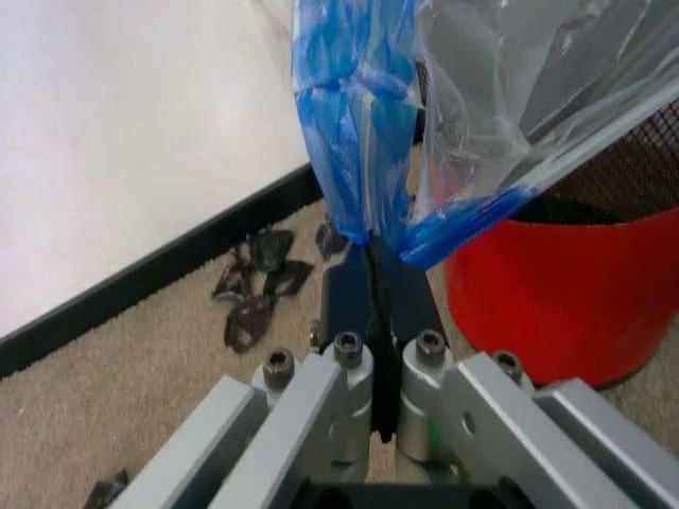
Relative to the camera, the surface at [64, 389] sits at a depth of 45 centimetres.
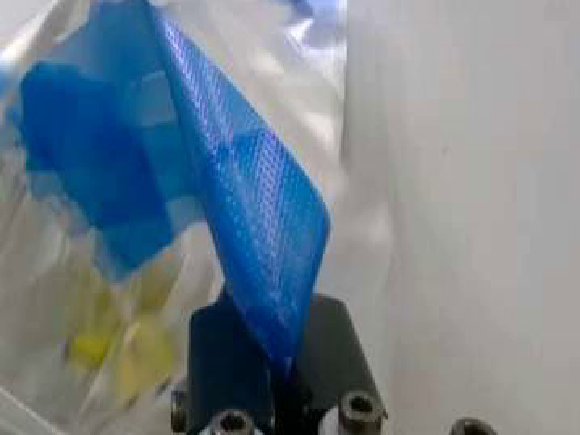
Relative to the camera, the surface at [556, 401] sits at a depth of 39 centimetres.
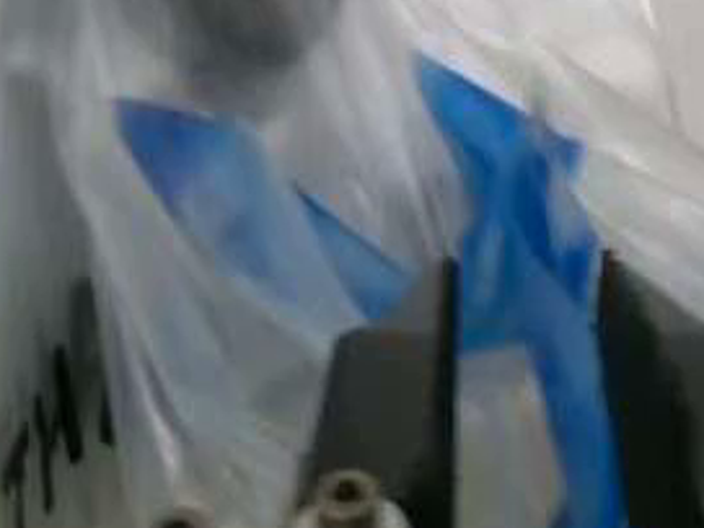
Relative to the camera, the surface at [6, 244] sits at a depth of 21 centimetres.
